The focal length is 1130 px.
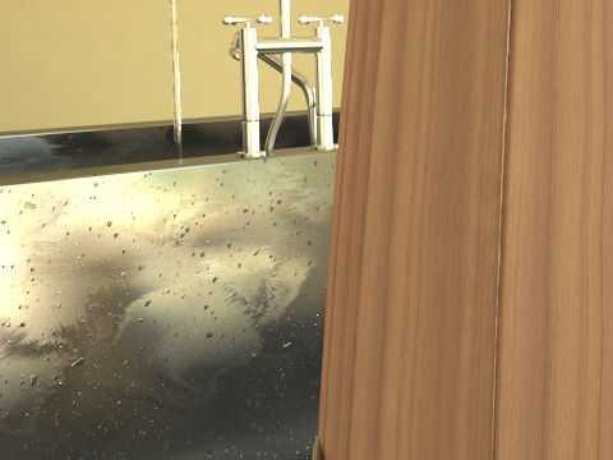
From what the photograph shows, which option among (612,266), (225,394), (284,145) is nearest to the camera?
(612,266)

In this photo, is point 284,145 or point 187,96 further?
point 187,96

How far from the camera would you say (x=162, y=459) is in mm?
1939

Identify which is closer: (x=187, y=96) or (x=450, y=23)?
(x=450, y=23)

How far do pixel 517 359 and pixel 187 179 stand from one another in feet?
5.43

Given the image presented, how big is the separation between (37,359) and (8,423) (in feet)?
0.33

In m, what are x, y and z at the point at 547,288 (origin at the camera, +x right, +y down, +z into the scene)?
(0.06, 0.01, 0.26)

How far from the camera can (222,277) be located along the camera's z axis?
1.97 meters

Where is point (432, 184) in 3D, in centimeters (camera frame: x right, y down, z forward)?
(3, -1, 29)

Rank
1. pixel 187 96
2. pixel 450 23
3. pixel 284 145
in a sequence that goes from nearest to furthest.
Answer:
pixel 450 23, pixel 284 145, pixel 187 96

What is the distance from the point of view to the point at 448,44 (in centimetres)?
28

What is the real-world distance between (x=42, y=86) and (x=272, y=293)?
11.6 ft

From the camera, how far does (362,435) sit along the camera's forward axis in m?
0.31

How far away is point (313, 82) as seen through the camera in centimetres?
617

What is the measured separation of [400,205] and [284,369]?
5.87 feet

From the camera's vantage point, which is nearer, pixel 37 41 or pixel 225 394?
pixel 225 394

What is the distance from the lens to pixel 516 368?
0.27 meters

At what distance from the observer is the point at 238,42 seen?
2195 mm

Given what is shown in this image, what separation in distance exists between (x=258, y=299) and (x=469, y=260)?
175 centimetres

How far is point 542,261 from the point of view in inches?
10.4

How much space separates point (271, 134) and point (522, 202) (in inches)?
72.3

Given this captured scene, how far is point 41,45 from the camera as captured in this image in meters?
5.25

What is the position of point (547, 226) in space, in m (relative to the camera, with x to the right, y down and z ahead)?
(0.06, 0.00, 0.26)
